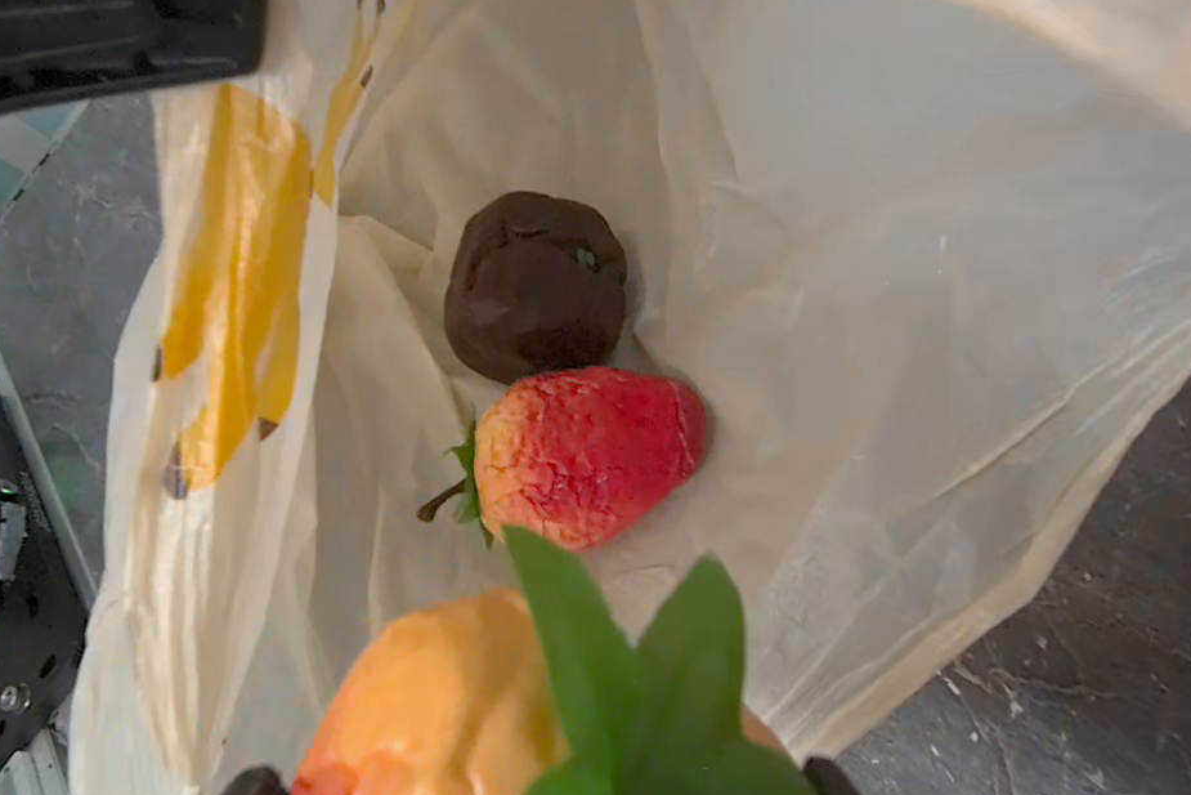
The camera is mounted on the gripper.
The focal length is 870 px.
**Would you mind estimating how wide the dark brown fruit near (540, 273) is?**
Approximately 5.9 cm

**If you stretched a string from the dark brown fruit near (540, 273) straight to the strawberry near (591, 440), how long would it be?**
Approximately 5.5 cm

